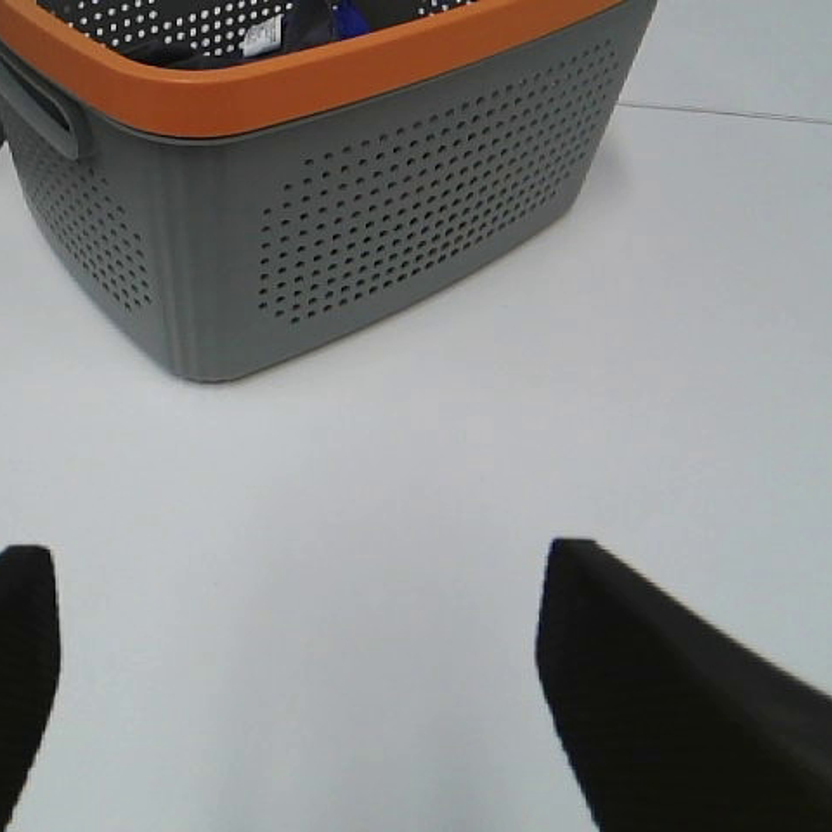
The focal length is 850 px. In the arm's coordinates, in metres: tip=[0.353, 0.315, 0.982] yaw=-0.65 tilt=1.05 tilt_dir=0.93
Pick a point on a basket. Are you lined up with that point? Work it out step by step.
Basket: at (404, 193)
Spot straight below the gripper: below the picture
Gap right in the picture ~ 0.059 m
Gap up in the picture ~ 0.302 m
Picture right, in the arm's axes = (cos(yaw), sin(yaw)) = (cos(-0.65), sin(-0.65)) = (0.796, -0.605)
Picture up, in the arm's axes = (-sin(yaw), cos(yaw)) = (0.605, 0.796)
Move = gap right * picture right + gap up * picture up = 0.059 * (0.796, -0.605) + 0.302 * (0.605, 0.796) = (0.230, 0.205) m
Goal = tip + move = (0.353, 0.315) + (0.230, 0.205) = (0.583, 0.520) m
Distance to move = sqrt(0.230**2 + 0.205**2) = 0.308 m
Lined up (within 0.02 m)? 0.308 >= 0.02, so no
